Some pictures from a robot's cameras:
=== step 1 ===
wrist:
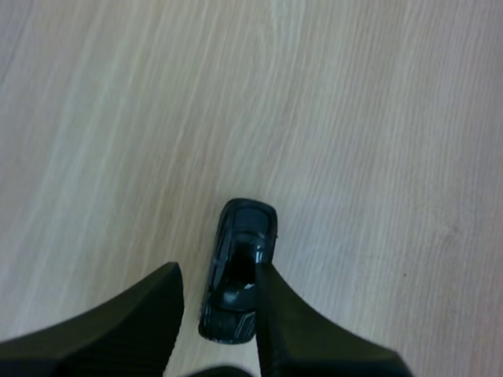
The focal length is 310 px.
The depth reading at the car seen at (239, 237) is 13.6 cm.
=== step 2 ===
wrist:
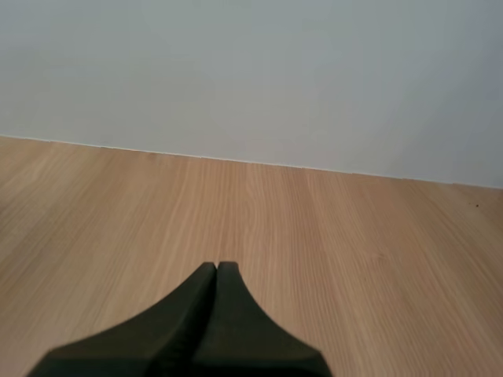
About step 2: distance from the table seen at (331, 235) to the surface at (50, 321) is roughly 26.1 cm
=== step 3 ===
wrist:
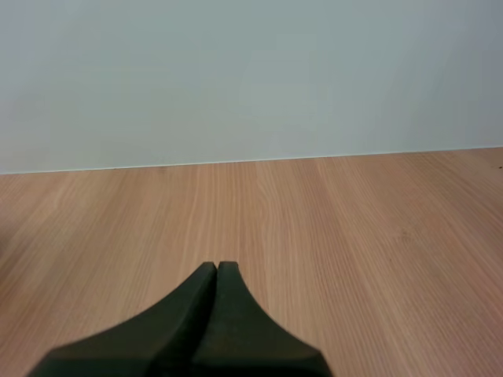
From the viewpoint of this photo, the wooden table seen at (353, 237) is 30.5 cm away.
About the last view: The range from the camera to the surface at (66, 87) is 36.1 cm.
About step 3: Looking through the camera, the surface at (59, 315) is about 24.5 cm away.
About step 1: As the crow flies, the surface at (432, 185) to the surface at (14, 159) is 21.9 cm.
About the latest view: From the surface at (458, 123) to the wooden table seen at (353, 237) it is 26.0 cm.
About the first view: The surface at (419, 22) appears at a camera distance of 18.4 cm.
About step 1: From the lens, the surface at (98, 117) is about 14.6 cm away.
